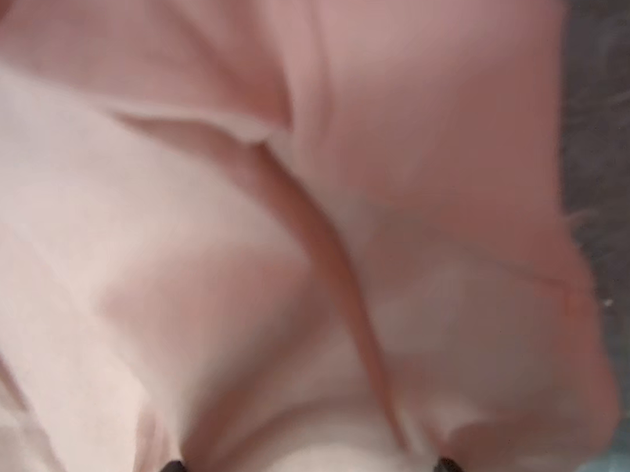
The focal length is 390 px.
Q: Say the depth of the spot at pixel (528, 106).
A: ~8.8 cm
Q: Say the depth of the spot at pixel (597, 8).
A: ~8.2 cm
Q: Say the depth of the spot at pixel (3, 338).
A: ~10.4 cm
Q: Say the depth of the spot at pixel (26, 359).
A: ~10.6 cm
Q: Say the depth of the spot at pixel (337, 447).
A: ~10.8 cm
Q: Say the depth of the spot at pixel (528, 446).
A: ~9.9 cm
